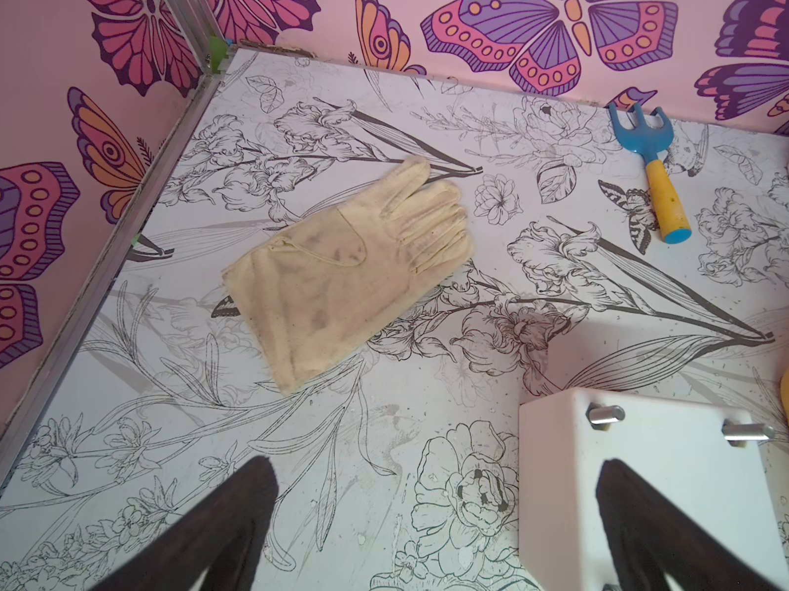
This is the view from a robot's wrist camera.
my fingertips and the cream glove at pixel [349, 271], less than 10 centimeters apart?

No.

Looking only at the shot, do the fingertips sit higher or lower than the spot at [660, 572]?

Higher.

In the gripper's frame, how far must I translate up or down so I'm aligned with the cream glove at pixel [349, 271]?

Down by 4.2 centimeters.

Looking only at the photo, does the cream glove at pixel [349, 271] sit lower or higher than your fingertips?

Higher.

